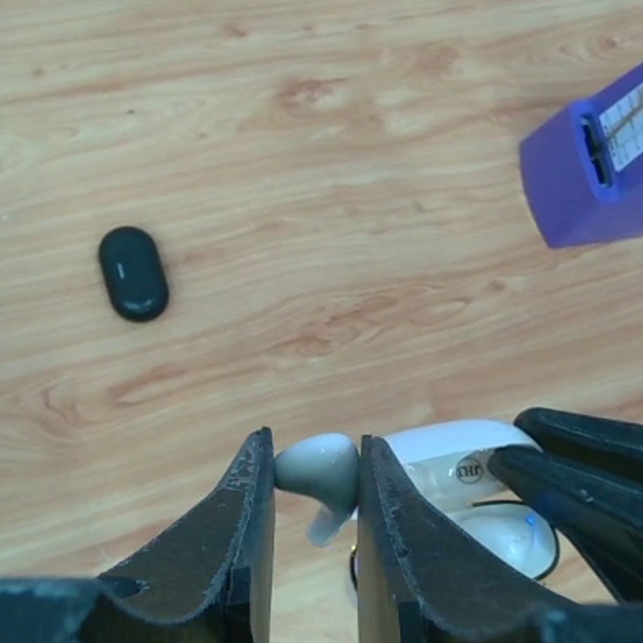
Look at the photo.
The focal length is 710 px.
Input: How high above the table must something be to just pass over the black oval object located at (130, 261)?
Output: Around 0.024m.
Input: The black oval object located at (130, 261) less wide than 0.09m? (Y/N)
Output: Y.
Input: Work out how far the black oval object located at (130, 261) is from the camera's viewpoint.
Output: Around 0.463m.
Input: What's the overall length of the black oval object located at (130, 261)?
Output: Around 0.062m.
